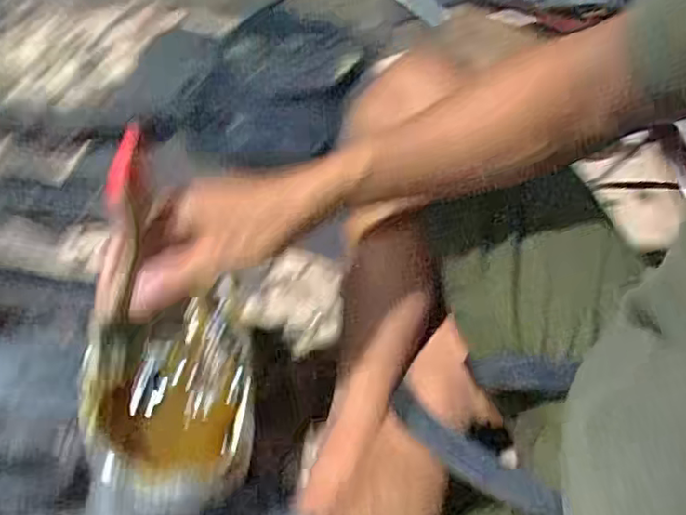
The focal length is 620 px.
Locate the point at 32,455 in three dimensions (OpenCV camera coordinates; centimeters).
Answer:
(-29.3, 18.6, 58.7)

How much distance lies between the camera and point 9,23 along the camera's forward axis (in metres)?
0.860

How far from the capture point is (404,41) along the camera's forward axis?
849 millimetres

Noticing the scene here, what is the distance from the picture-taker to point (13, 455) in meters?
0.583

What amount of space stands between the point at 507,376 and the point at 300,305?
25.5 centimetres

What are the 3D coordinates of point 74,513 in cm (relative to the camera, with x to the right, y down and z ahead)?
(-24.6, 23.5, 57.1)

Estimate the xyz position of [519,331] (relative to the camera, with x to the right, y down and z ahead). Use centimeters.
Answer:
(14.2, 6.0, 50.2)

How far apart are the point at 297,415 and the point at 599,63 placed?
42.3 centimetres

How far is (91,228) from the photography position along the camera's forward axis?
0.711 m

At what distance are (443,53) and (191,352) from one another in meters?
0.534

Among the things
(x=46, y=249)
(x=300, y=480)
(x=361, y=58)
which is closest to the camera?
(x=300, y=480)

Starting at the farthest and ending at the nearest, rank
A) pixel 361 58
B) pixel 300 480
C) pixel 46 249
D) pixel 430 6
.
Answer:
pixel 430 6 > pixel 361 58 > pixel 46 249 > pixel 300 480

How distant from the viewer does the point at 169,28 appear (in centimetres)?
86.9

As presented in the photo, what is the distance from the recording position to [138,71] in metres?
0.800

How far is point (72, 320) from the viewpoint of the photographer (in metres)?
0.642

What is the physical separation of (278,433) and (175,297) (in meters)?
0.249

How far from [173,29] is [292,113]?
0.770ft

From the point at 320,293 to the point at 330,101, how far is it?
0.268 meters

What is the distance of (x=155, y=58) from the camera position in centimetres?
82.2

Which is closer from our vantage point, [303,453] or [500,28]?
[303,453]

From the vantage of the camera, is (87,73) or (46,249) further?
(87,73)

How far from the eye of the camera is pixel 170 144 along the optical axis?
76.0 cm
